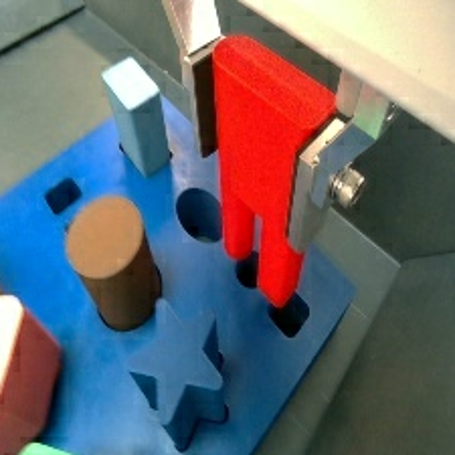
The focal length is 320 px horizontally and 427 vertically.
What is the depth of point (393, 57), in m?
0.066
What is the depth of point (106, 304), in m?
0.174
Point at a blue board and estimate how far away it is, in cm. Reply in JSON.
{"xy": [100, 415], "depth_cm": 17.6}
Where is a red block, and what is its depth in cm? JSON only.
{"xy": [267, 108], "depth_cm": 11.3}
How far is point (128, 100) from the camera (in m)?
0.213
